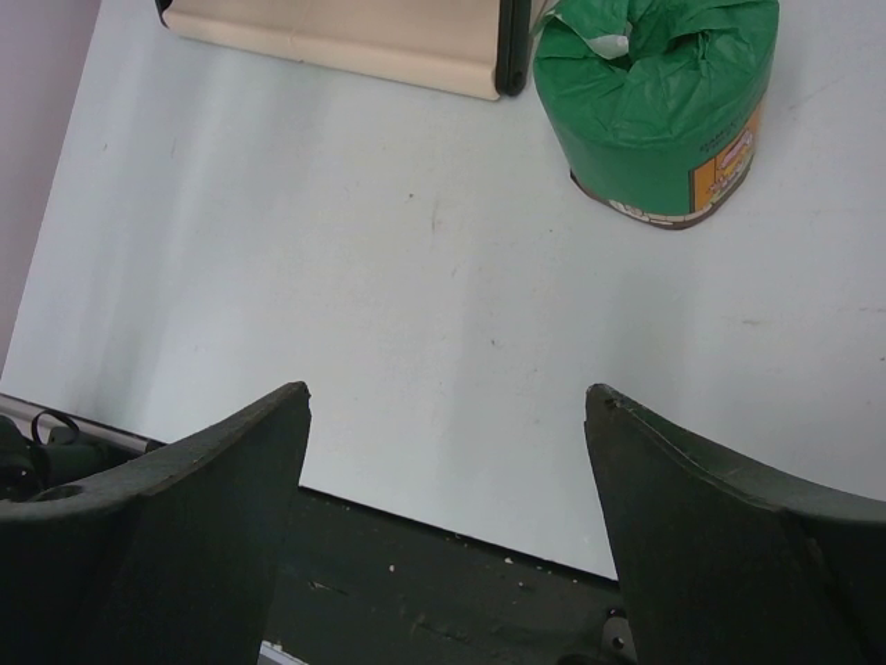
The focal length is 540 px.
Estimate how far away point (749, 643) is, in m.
0.072
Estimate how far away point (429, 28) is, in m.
0.426
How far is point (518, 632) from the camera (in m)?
0.338
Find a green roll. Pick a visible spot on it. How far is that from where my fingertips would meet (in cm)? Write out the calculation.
Where the fingertips would meet: at (445, 397), depth ~ 14.9 cm
Green roll: at (651, 86), depth ~ 24.3 cm
Forward = object depth - fingertip depth = 24.3 - 14.9 = 9.4 cm
Right of the fingertips ~ 9.3 cm
Down from the fingertips ~ -13.0 cm
Total distance = sqrt(forward**2 + right**2 + down**2) = sqrt(9.4**2 + 9.3**2 + (-13.0)**2) = 18.5 cm
